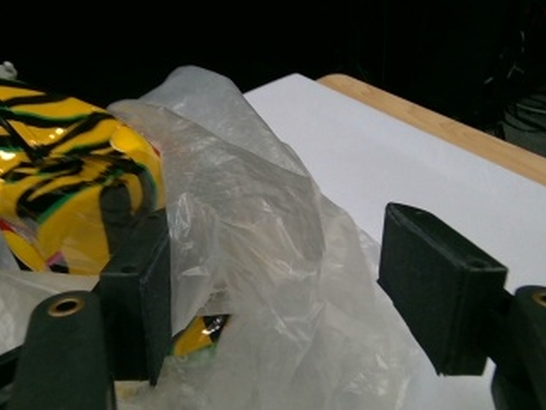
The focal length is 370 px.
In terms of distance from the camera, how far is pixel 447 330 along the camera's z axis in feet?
0.245

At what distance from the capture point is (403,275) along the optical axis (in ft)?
0.305

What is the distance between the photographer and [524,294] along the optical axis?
0.066m

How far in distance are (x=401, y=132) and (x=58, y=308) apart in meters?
0.401

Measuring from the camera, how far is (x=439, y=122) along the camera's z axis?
450mm

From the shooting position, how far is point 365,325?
0.743 feet

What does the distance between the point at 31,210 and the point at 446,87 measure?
5.204 ft

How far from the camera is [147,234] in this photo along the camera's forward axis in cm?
8.1

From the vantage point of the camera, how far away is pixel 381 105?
48.7cm

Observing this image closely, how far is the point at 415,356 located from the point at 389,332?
0.019m

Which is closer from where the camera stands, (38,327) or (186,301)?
(38,327)

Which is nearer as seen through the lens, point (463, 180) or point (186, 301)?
point (186, 301)

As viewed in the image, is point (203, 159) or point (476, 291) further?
point (203, 159)

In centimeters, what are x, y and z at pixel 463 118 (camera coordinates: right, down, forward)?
(74.6, -33.9, 149.3)

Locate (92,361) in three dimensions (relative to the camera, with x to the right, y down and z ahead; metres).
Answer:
(-0.024, 0.021, 0.049)

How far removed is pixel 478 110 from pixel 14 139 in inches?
63.26

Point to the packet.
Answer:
[53,190]

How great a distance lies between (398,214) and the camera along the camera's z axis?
0.096 meters
